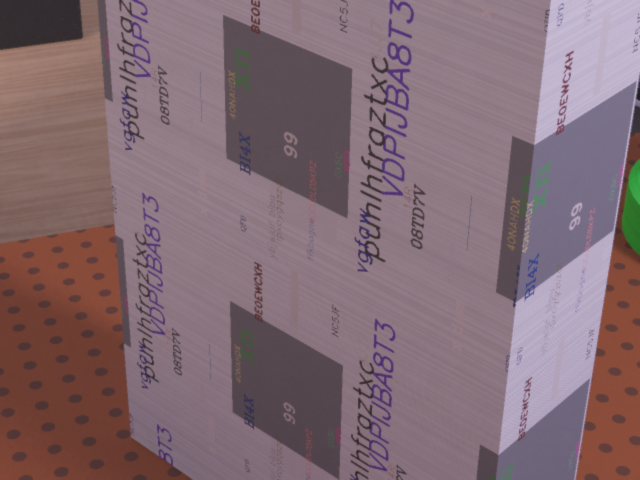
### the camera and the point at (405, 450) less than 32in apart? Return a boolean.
True

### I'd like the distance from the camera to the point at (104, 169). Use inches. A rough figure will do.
Somewhere near 87in.

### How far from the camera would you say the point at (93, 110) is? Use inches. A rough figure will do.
Roughly 93in from the viewpoint.

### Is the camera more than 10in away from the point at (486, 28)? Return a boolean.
True

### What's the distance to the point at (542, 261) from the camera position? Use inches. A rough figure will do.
That's 17in.

